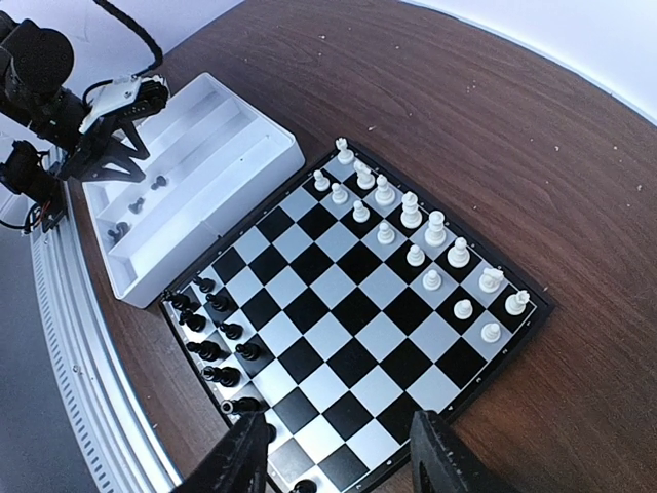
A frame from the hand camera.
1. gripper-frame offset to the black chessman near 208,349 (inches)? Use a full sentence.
Move the gripper 4.7 in left, 4.9 in down and 6.9 in forward.
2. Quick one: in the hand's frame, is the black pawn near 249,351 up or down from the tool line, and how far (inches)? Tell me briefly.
The gripper should go 4.7 in down.
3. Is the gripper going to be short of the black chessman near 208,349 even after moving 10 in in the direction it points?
nope
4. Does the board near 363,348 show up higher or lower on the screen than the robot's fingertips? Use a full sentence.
In the camera image, the board near 363,348 appears higher than the robot's fingertips.
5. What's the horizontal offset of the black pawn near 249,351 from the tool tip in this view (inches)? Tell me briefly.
About 3.0 in left, I think.
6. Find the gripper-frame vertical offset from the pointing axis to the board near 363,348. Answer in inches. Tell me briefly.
Move 4.1 in down.
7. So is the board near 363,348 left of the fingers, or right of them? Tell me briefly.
It's right for the board near 363,348.
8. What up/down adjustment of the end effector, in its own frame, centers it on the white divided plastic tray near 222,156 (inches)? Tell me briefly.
0.8 in up.
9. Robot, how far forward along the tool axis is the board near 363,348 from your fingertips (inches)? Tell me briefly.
Approximately 6.3 in.
